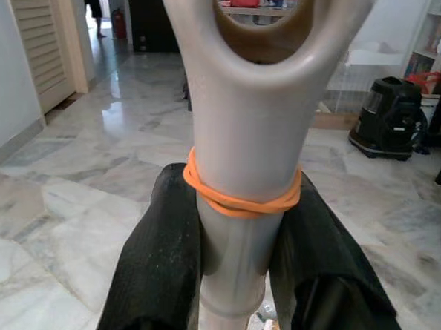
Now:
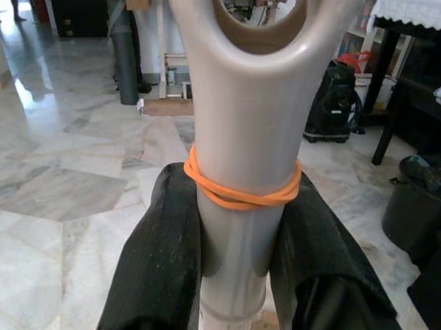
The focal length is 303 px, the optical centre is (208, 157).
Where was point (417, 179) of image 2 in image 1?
out of view
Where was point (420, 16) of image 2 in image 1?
out of view
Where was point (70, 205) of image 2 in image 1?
[147, 190]
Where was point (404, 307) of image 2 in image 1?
out of view
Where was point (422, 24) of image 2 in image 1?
out of view
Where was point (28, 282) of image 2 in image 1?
[114, 246]
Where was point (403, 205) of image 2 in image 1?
out of view
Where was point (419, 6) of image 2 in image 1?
out of view
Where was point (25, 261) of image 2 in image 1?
[112, 229]
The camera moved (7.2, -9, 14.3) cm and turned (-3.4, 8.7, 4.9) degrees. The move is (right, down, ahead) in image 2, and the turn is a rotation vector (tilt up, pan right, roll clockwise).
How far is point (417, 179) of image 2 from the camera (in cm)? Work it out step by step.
Same point in image 1: out of view, so can't triangulate
Depth ≈ 103.2 cm
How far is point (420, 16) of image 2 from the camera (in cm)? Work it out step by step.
Same point in image 1: out of view, so can't triangulate
Depth ≈ 130.8 cm
